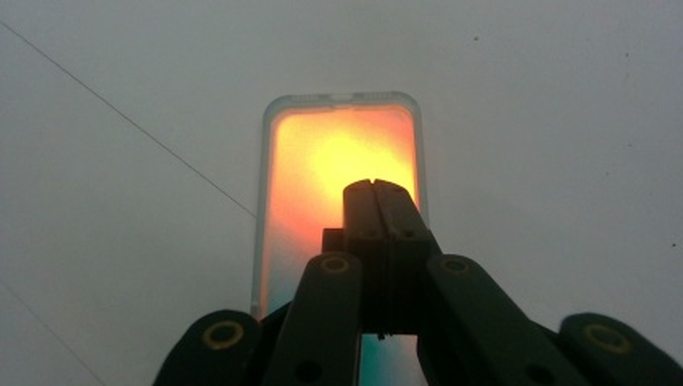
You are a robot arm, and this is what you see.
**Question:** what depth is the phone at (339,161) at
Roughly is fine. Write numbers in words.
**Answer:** Seventeen centimetres.

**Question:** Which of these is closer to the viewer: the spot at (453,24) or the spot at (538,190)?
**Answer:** The spot at (538,190).

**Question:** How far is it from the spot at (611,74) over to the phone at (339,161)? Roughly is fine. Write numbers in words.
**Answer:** Fourteen centimetres.

